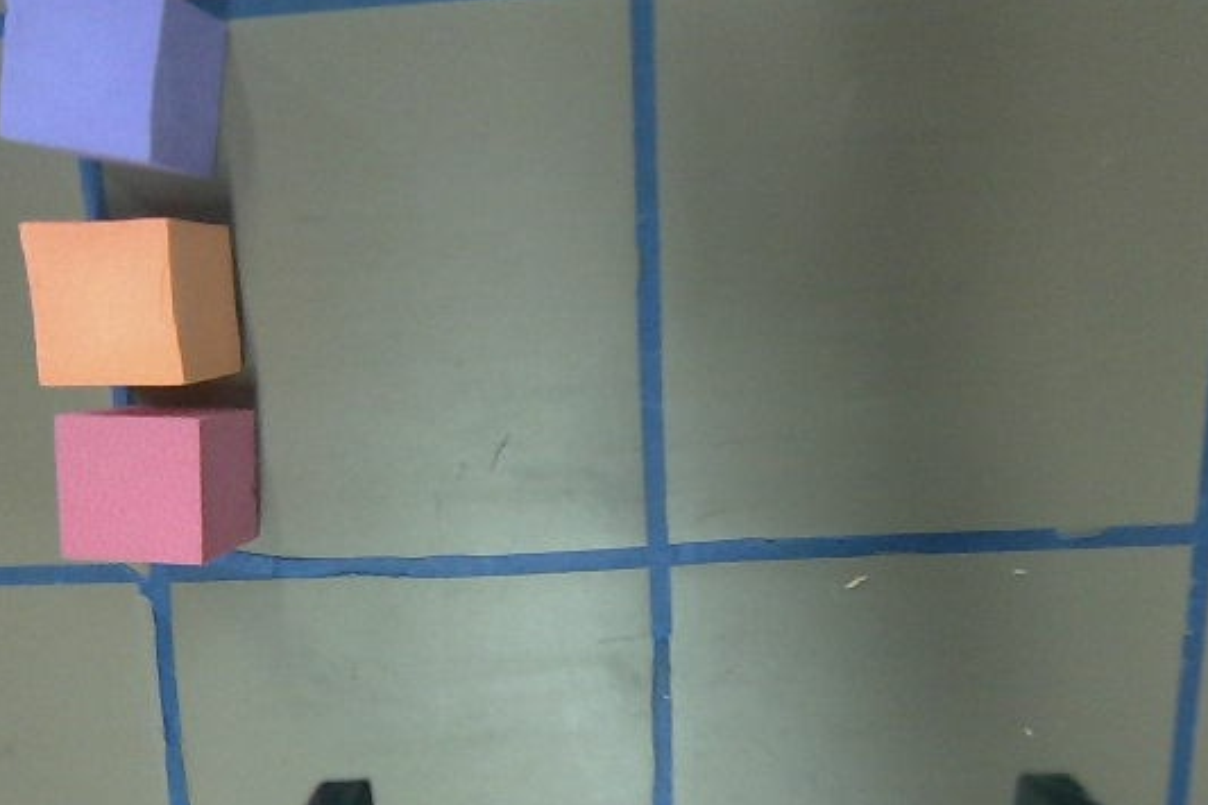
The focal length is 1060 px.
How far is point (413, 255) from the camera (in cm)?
45.8
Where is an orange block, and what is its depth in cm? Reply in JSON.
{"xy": [132, 298], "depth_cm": 40.9}
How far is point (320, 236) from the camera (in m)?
0.458
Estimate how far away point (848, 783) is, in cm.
50.7
